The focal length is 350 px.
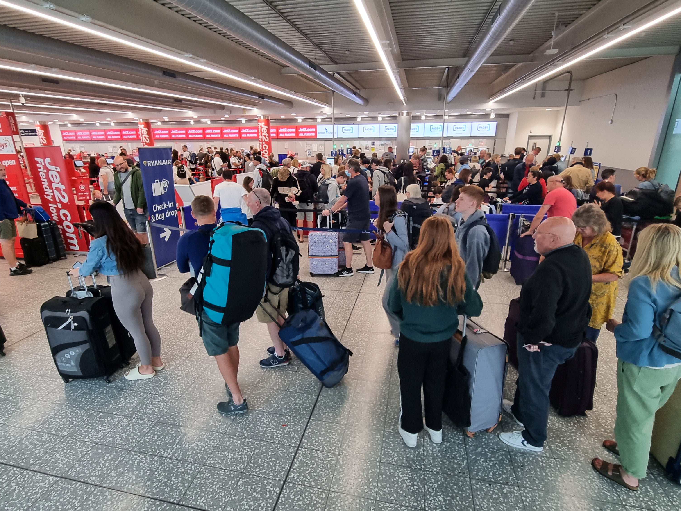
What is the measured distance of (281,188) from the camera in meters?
6.97

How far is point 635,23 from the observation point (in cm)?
476

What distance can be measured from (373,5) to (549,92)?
576 inches

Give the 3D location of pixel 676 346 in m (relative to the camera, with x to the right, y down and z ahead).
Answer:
(1.65, 0.45, 1.83)

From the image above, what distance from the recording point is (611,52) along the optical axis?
9093mm

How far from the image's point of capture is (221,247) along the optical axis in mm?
2194

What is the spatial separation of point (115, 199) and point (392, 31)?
6.37 m

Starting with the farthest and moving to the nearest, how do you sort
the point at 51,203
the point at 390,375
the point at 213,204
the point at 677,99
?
the point at 677,99
the point at 51,203
the point at 390,375
the point at 213,204

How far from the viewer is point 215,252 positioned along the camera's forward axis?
2.21 m

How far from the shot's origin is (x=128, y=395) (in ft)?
9.21

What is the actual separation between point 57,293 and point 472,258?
540 centimetres

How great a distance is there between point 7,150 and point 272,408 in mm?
6788

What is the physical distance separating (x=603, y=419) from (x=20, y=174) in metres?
8.81

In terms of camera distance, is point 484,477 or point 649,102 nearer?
point 484,477

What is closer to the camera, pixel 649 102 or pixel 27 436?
pixel 27 436

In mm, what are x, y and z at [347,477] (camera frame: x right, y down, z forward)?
(35, 1352, 2152)

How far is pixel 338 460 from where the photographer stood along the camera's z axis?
7.41 feet

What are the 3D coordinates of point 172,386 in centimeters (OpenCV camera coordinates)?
(-143, 111, 290)

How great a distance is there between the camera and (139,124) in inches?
899

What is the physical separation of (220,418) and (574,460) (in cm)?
239

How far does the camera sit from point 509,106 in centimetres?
1645

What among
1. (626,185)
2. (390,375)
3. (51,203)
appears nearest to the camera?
(390,375)
